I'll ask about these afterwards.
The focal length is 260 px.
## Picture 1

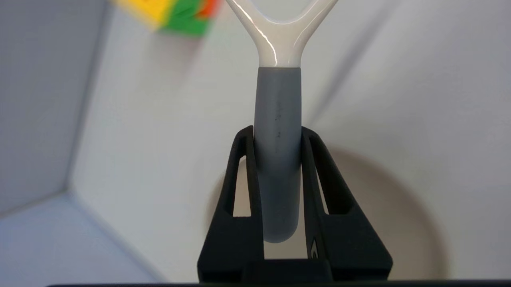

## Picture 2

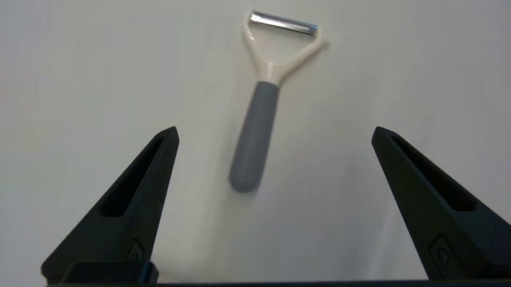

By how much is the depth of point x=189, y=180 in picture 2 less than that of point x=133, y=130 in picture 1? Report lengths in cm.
10.5 centimeters
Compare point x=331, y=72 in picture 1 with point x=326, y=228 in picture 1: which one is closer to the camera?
point x=326, y=228 in picture 1
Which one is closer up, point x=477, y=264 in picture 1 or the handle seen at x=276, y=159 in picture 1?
the handle seen at x=276, y=159 in picture 1
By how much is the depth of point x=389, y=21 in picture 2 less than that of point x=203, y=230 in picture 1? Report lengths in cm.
10.8 centimeters
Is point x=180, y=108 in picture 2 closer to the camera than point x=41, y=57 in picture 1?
yes
